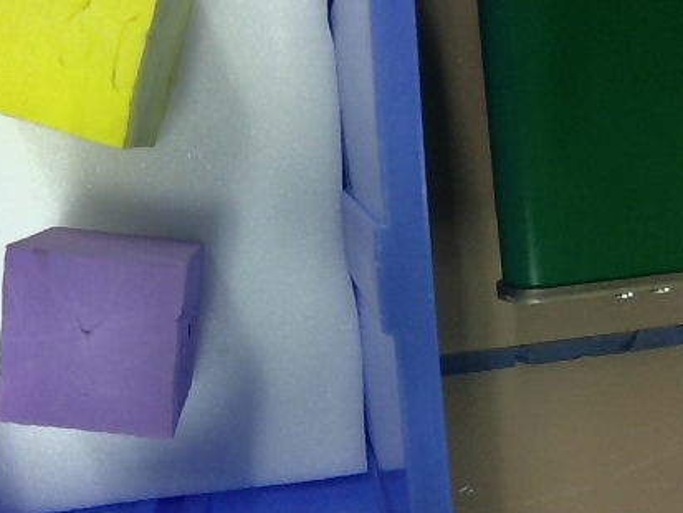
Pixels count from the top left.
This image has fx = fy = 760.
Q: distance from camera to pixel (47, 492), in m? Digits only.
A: 0.314
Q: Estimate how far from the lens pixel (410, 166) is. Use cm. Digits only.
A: 20.1
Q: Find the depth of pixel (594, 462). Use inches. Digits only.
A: 14.6
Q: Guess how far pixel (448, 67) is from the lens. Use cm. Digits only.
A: 33.8
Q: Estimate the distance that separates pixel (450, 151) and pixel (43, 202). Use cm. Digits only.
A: 17.4
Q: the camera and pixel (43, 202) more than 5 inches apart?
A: yes
